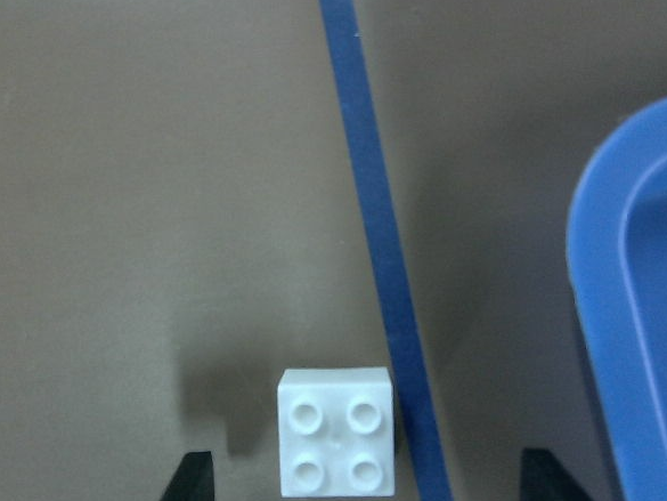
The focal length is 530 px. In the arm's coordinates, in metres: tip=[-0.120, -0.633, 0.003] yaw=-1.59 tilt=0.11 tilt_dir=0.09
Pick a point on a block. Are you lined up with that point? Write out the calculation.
Block: at (334, 412)
Going straight down, the gripper lands at: (370, 459)
Gap right in the image ≈ -0.010 m
Gap up in the image ≈ 0.017 m
Image right, in the arm's axes = (cos(yaw), sin(yaw)) = (cos(-1.59), sin(-1.59)) = (-0.019, -1.000)
Image up, in the arm's axes = (-sin(yaw), cos(yaw)) = (1.000, -0.019)
Move = gap right · image right + gap up · image up = -0.010 · (-0.019, -1.000) + 0.017 · (1.000, -0.019) = (0.017, 0.010) m
New position = tip + move = (-0.120, -0.633) + (0.017, 0.010) = (-0.103, -0.623) m
Length of the move = √(0.017² + 0.010²) = 0.01972 m
Lined up (within 0.02 m)? 0.01972 < 0.02, so yes
